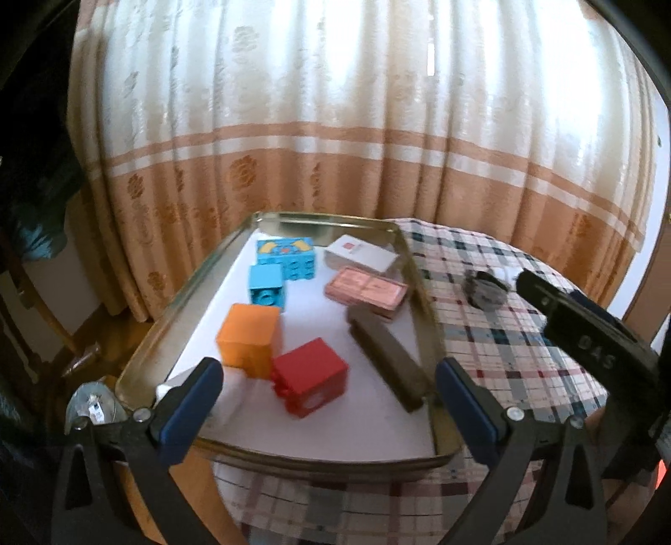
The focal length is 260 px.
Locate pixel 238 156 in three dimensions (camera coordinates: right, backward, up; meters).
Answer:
(-0.205, -0.509, 0.300)

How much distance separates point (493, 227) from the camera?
0.462 metres

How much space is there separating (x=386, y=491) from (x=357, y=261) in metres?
0.215

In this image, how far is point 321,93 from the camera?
41.6 centimetres

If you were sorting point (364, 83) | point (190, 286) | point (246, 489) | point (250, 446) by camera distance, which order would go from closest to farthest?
point (246, 489) < point (250, 446) < point (190, 286) < point (364, 83)

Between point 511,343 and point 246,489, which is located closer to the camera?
point 246,489

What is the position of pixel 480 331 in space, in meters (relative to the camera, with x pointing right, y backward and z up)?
(0.166, -0.242, -0.049)

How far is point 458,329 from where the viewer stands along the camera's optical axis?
9.63 inches

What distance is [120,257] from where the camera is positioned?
0.723 metres

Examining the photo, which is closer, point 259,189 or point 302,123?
point 302,123

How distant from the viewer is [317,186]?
511mm

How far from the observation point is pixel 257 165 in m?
0.554

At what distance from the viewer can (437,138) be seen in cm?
41.2

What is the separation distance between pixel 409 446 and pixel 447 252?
32.6 cm

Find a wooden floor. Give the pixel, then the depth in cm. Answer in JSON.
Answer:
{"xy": [121, 330], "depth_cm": 89.2}

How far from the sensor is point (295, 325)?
0.223 metres

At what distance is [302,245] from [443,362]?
0.688ft

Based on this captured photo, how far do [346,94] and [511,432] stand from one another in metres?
0.612
